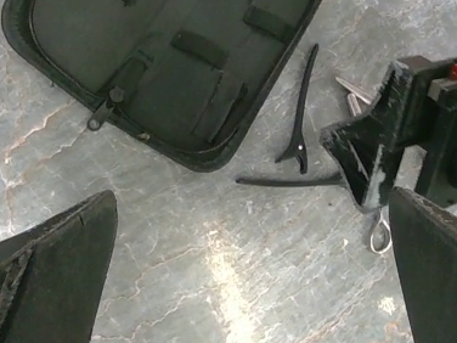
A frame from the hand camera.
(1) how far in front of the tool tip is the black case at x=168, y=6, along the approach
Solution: 23.8 centimetres
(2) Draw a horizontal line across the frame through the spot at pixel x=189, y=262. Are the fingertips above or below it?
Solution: above
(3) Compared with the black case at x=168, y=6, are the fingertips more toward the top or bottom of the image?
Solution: bottom
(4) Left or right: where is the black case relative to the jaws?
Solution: left
